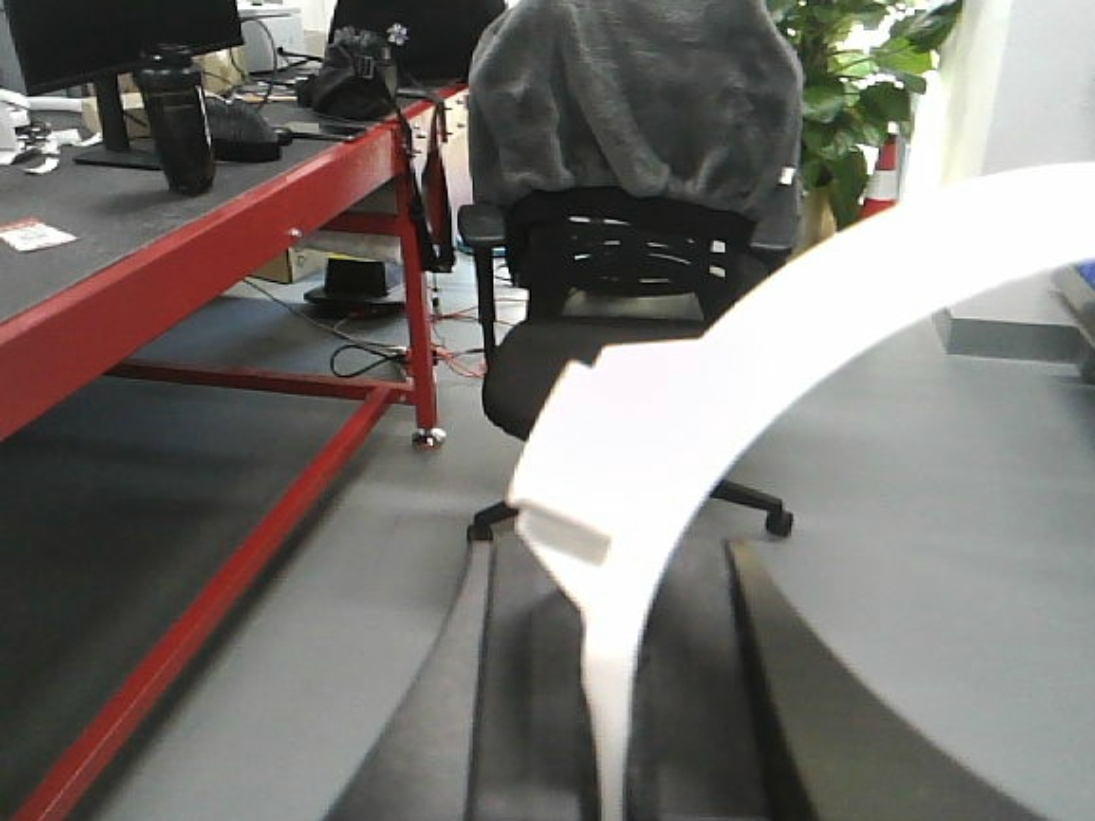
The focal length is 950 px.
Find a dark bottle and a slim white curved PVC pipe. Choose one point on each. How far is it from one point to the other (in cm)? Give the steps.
Dark bottle: pixel (171, 76), depth ≈ 130.8 cm
Slim white curved PVC pipe: pixel (621, 459), depth ≈ 9.1 cm
Offset in the image plane ≈ 71.2 cm
Depth offset = 130.8 - 9.1 = 121.7 cm
Total distance = sqrt(offset in the image plane^2 + depth offset^2) = sqrt(71.2^2 + 121.7^2) = 141.0 cm
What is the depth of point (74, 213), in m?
1.31
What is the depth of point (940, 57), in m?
2.89
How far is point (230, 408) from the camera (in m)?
2.36
